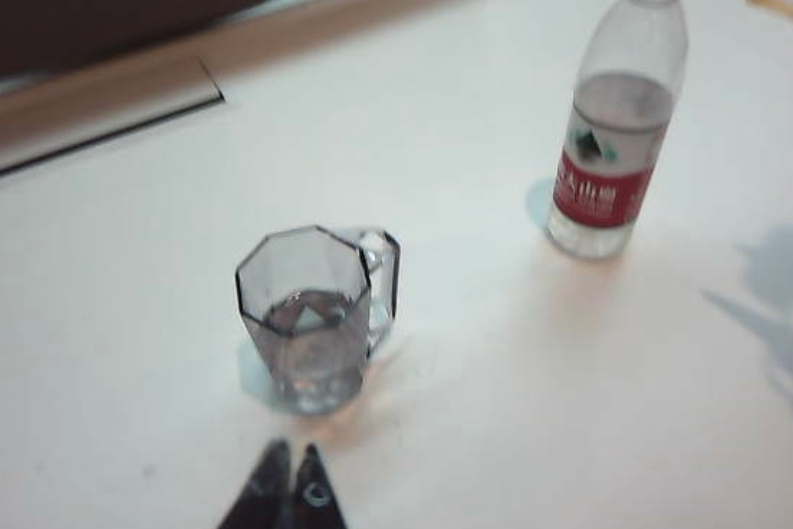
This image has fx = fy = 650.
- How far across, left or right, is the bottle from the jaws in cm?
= 17.2 to the right
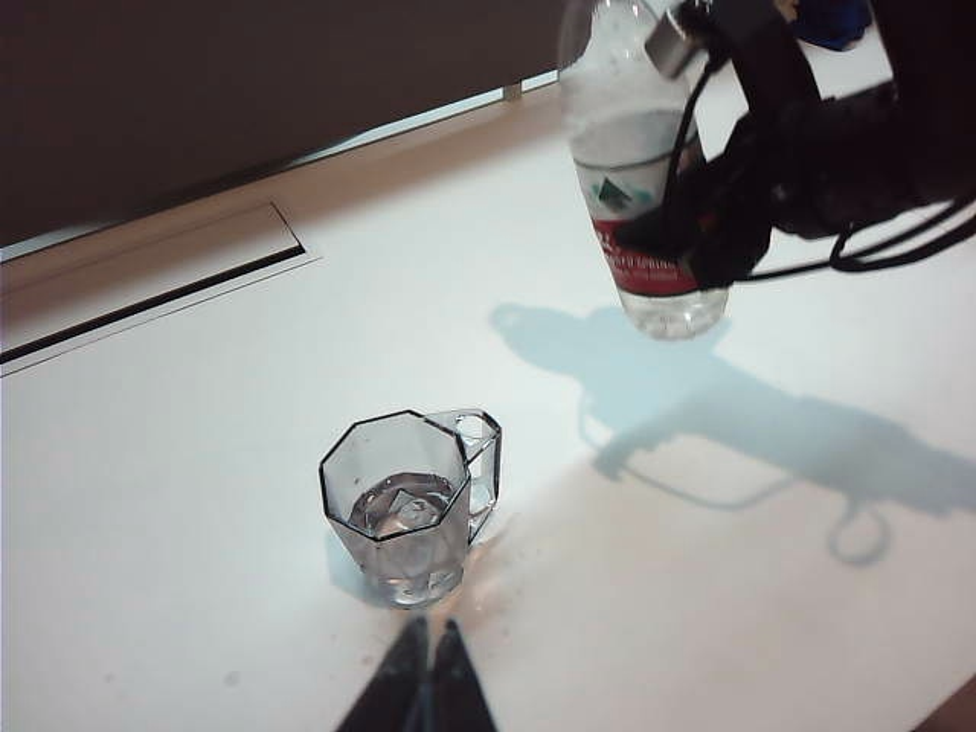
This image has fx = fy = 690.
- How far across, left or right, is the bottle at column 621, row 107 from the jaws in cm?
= 6.5 to the right
